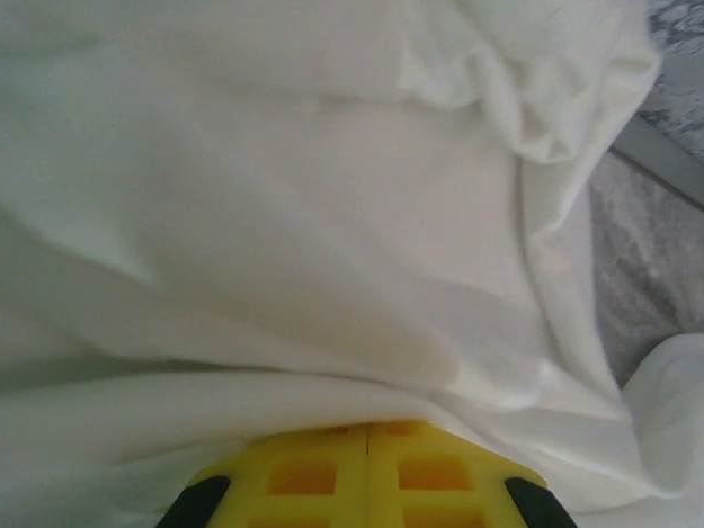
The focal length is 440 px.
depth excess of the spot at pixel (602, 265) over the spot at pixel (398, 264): 2.2 inches
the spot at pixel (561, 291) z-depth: 4.8 inches
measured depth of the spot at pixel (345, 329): 3.5 inches
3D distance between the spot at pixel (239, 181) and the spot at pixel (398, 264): 1.5 inches
